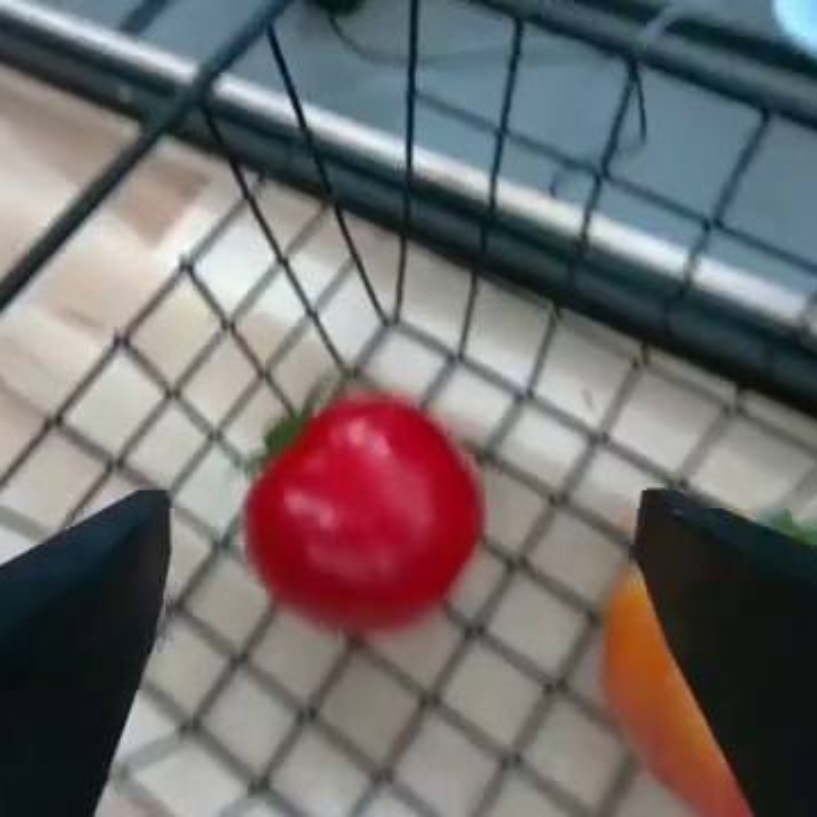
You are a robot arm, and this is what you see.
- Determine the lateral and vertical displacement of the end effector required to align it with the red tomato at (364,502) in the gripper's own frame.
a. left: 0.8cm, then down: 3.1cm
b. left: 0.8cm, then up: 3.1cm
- a
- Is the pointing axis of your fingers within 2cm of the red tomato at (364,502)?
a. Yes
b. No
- b
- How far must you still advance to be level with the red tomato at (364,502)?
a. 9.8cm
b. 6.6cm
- b
